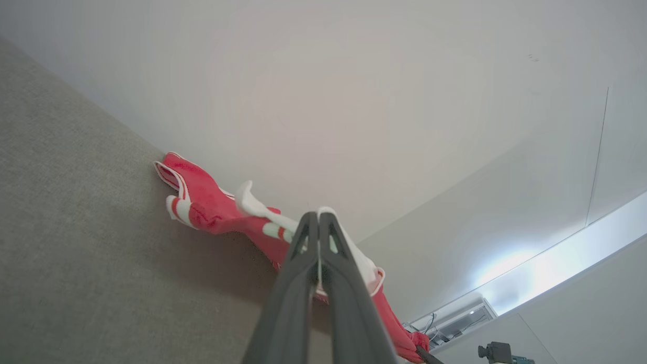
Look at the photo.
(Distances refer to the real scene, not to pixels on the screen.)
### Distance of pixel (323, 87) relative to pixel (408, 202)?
43.7 cm

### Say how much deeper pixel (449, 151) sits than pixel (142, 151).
38.3 cm

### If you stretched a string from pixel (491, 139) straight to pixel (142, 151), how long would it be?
75.7 cm

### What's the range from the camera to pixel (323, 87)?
48.7 cm

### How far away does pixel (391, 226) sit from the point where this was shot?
79.4 cm

